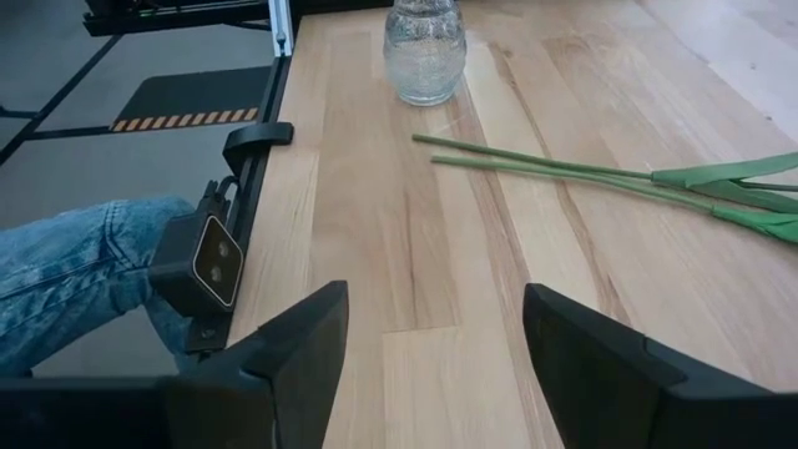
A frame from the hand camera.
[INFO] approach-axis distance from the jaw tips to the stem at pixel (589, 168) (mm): 207
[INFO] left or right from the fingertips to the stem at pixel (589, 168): right
